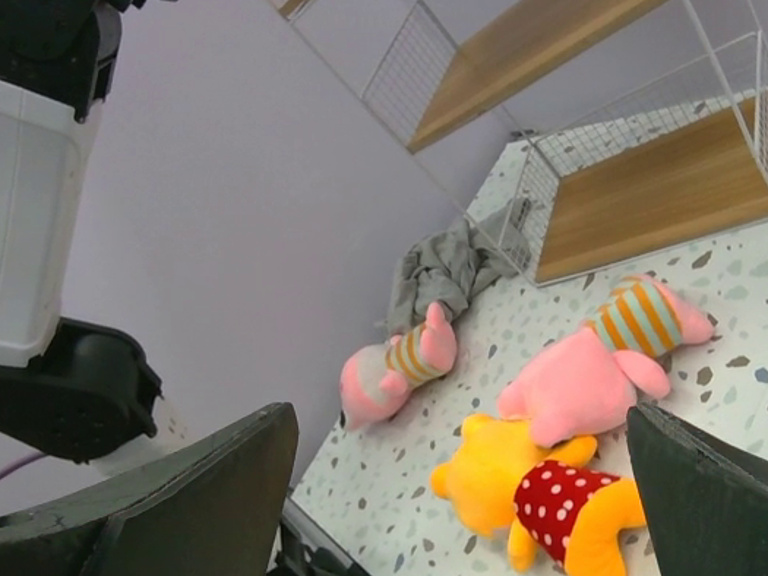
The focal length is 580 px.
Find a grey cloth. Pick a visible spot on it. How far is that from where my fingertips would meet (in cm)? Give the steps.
Where the fingertips would meet: at (458, 413), depth ~ 14.9 cm
Grey cloth: at (457, 262), depth ~ 81.0 cm
Ahead = object depth - fingertip depth = 81.0 - 14.9 = 66.1 cm
Right of the fingertips ~ -0.8 cm
Down from the fingertips ~ -13.2 cm
Distance = sqrt(ahead**2 + right**2 + down**2) = sqrt(66.1**2 + (-0.8)**2 + (-13.2)**2) = 67.4 cm
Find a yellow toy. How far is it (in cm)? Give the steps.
Pixel: (502, 481)
Opposite edges: (514, 568), (558, 446)
Apparent size = sqrt((558 - 514)**2 + (568 - 446)**2) = 130 px
Physical size ~ 11.0 cm
Depth = focal length * physical size / apparent size = 580 * 11.0 / 130 = 49.1 cm
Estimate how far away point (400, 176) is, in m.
0.932
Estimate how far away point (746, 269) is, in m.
0.542
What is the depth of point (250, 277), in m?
0.814
